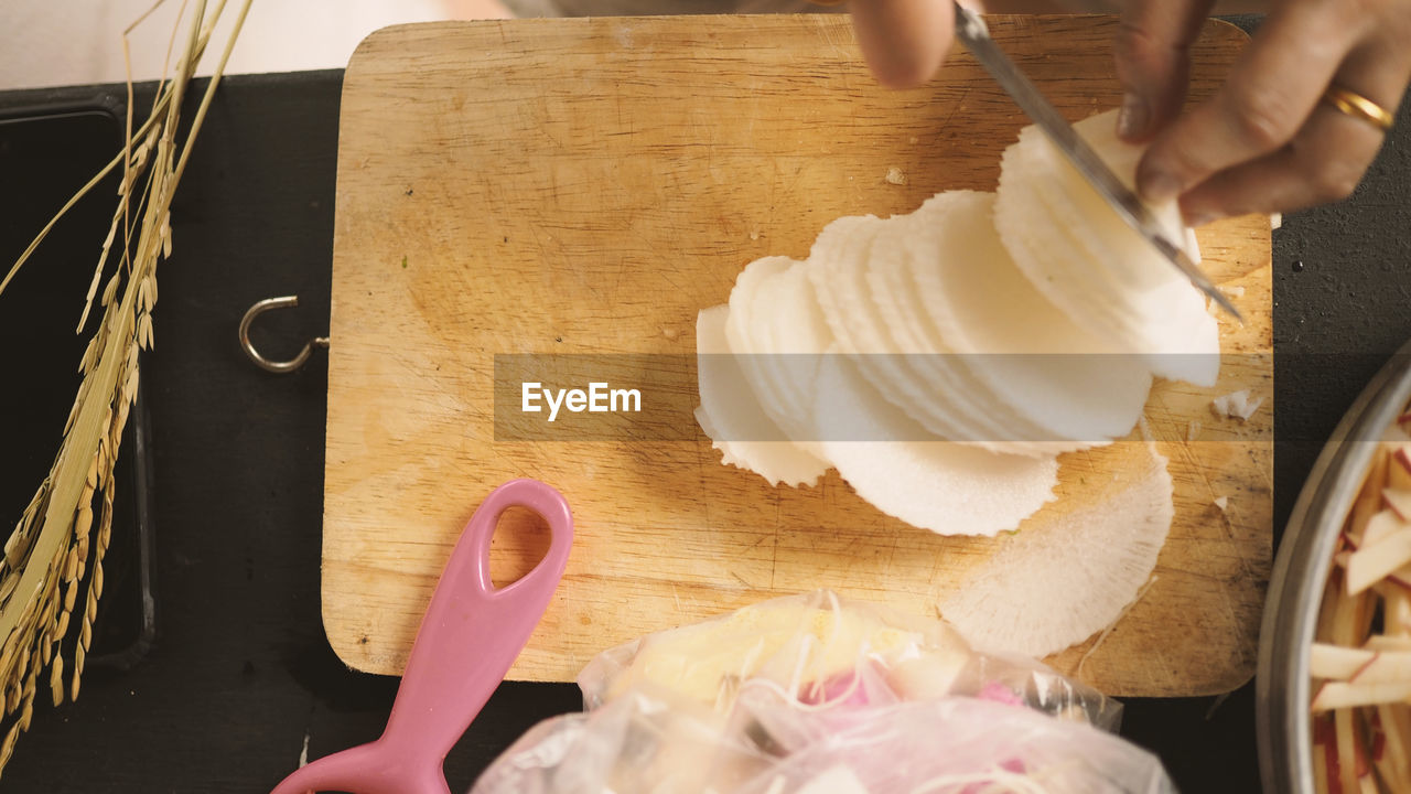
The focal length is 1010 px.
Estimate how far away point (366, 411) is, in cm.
27.6
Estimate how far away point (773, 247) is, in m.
0.271
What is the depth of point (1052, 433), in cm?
24.5
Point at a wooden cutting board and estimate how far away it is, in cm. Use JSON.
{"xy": [634, 263], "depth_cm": 27.3}
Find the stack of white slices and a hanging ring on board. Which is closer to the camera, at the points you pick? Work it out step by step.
Stack of white slices: pixel (954, 342), depth ≈ 24.0 cm
Hanging ring on board: pixel (262, 360), depth ≈ 28.7 cm
Depths: 24.0 < 28.7
Answer: stack of white slices
